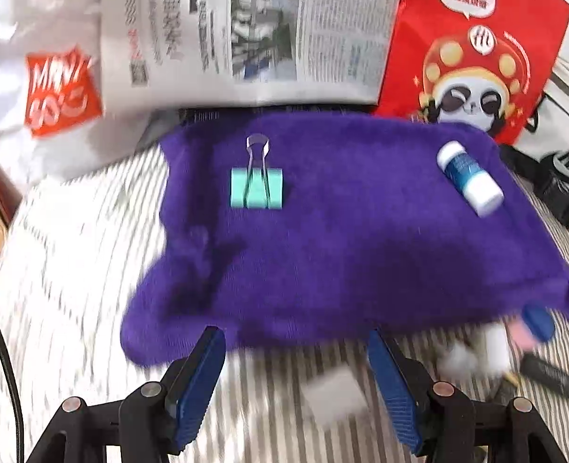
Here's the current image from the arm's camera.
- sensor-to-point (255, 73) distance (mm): 233
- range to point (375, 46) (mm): 235
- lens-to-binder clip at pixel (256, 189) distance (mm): 229
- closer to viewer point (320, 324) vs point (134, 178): point (320, 324)
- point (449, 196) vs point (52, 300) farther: point (449, 196)
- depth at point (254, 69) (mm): 231
